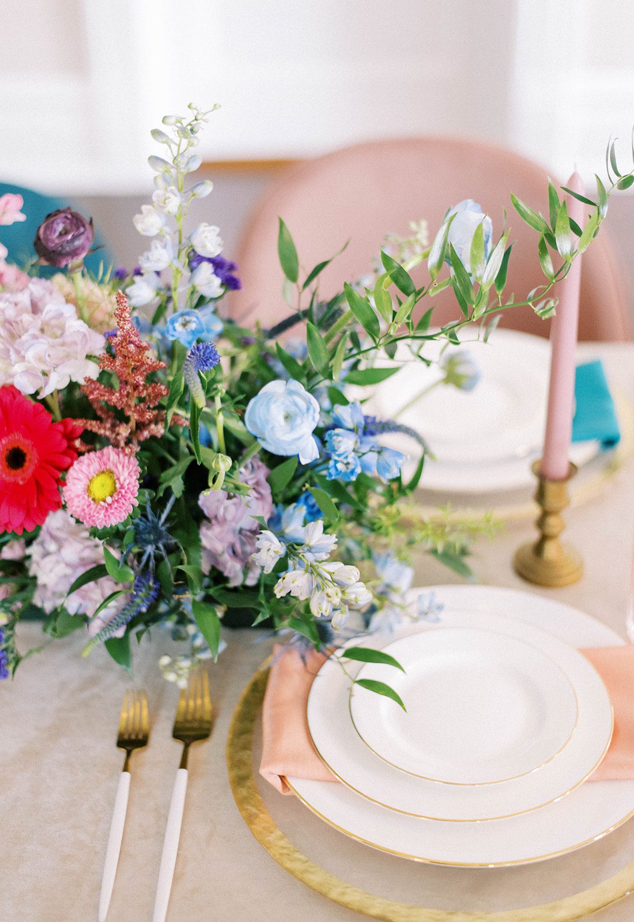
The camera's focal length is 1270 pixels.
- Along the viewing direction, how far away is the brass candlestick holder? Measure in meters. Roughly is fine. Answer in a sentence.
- The camera is 1.00 m from the brass candlestick holder.
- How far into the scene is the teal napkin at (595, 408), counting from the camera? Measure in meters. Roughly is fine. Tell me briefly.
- 1.16 m or so.
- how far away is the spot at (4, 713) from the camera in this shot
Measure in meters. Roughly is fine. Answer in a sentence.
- It's roughly 0.91 m from the lens.
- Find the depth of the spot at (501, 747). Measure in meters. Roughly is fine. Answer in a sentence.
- I'd say 0.82 m.
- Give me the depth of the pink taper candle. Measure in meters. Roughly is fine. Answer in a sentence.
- The depth is 0.92 m.
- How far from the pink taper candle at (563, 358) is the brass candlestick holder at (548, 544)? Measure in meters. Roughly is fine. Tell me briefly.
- About 0.16 m.
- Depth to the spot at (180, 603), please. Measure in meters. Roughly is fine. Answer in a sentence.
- The depth is 0.88 m.
